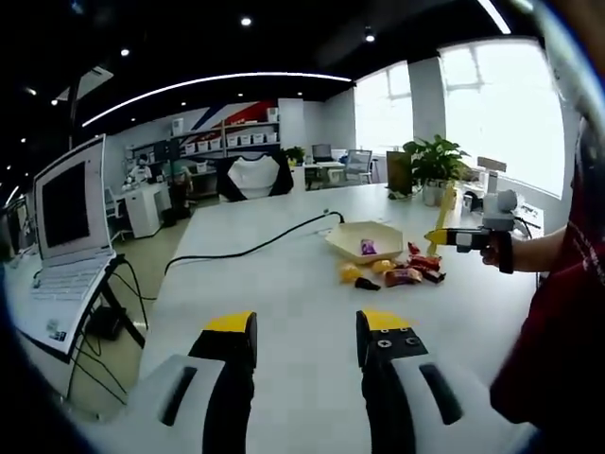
point x=293, y=330-to-point x=187, y=147 depth gap = 3.69 metres.
point x=175, y=245 vs point x=336, y=233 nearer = Point x=336, y=233.
lens-to-point x=150, y=244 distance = 2.19 metres.
point x=285, y=118 distance from viewpoint = 4.54 metres.
camera depth of point x=260, y=271 = 0.43 metres.
dist point x=187, y=147 to point x=285, y=118 = 2.57 metres.
